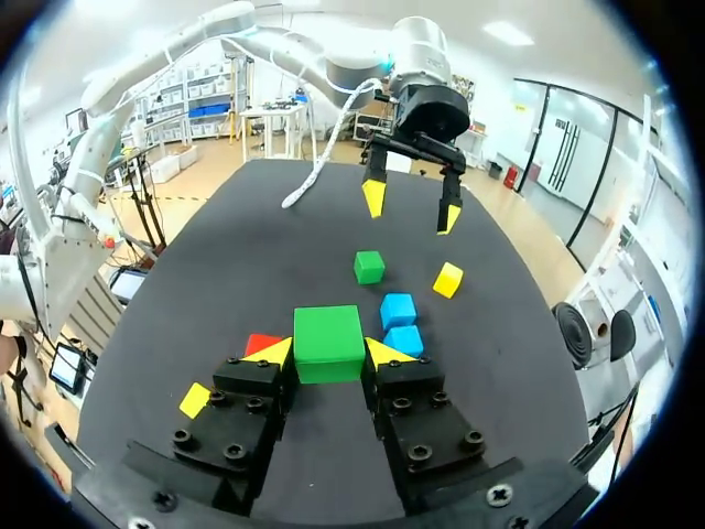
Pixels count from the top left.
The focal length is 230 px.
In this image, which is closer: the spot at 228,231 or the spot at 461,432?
spot at 461,432
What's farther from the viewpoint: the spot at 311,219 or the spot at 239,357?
spot at 311,219
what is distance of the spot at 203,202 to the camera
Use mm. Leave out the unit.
1865
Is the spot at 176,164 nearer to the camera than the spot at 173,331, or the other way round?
spot at 173,331
